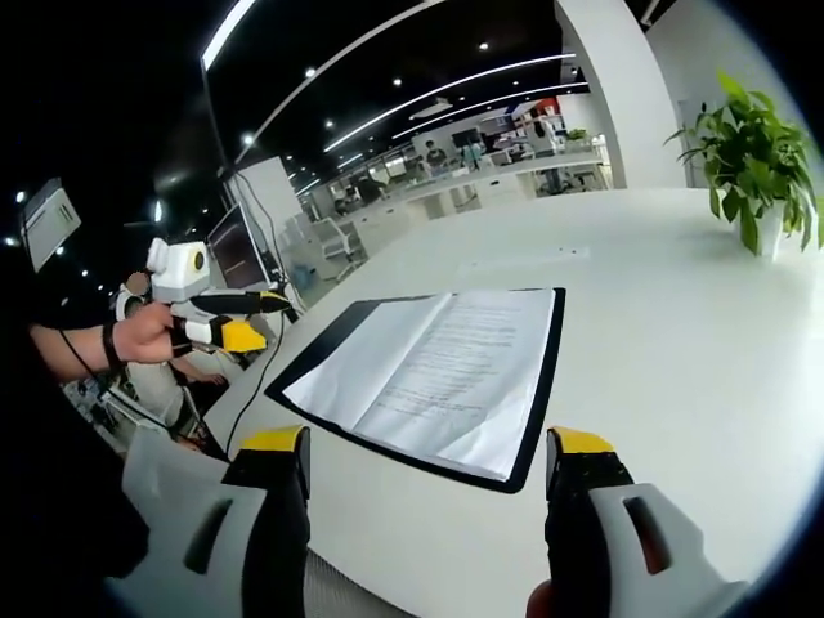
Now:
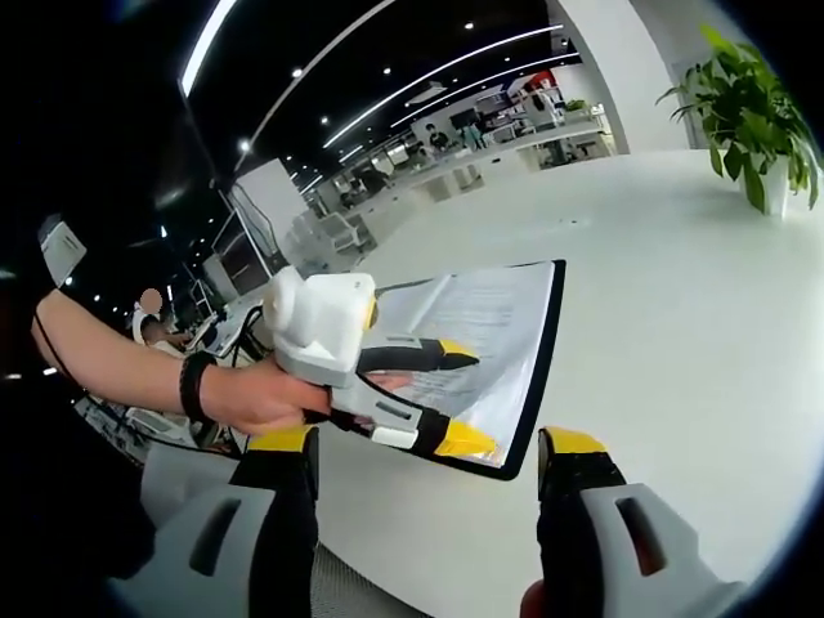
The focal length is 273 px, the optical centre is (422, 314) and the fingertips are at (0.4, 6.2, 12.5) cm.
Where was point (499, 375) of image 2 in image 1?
[503, 394]
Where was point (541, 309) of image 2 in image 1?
[543, 333]
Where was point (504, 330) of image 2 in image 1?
[507, 350]
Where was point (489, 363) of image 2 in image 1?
[493, 381]
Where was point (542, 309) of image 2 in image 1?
[544, 333]
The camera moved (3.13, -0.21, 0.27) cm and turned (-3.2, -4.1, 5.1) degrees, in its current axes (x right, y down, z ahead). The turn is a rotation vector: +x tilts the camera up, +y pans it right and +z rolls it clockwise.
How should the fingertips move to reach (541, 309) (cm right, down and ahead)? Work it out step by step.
Same point in image 1: (543, 333)
Lens distortion: small
With the camera's turn undone = (543, 333) rotated by (3.2, 4.1, -5.1) degrees = (568, 306)
Parallax in x = 568 - 541 = 27 px
Pixels from centre = 568 - 422 = 146 px
Depth = (focal length × move right - pixels from centre × move ahead) / parallax = (273 × 3.13 - 146 × 0.27) / 27 = (854.49 - 39.42) / 27 = 815.07 / 27 = 30.2 cm
Right of the camera ≈ 14.1 cm
Down from the camera ≈ -0.6 cm
Offset = (right, down, depth) - fingertips = (14.1, -0.6, 30.2) - (0.4, 6.2, 12.5) = (13.7, -6.8, 17.7) cm
Between the fingers? no
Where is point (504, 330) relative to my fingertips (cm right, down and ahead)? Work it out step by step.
Same point in image 1: (507, 350)
Lens distortion: small
With the camera's turn undone = (507, 350) rotated by (3.2, 4.1, -5.1) degrees = (531, 327)
Parallax in x = 531 - 504 = 27 px
Pixels from centre = 531 - 422 = 109 px
Depth = (focal length × move right - pixels from centre × move ahead) / parallax = (273 × 3.13 - 109 × 0.27) / 27 = (854.49 - 29.43) / 27 = 825.06 / 27 = 30.6 cm
Right of the camera ≈ 9.5 cm
Down from the camera ≈ 1.8 cm
Offset = (right, down, depth) - fingertips = (9.5, 1.8, 30.6) - (0.4, 6.2, 12.5) = (9.1, -4.4, 18.1) cm
Between the fingers? no
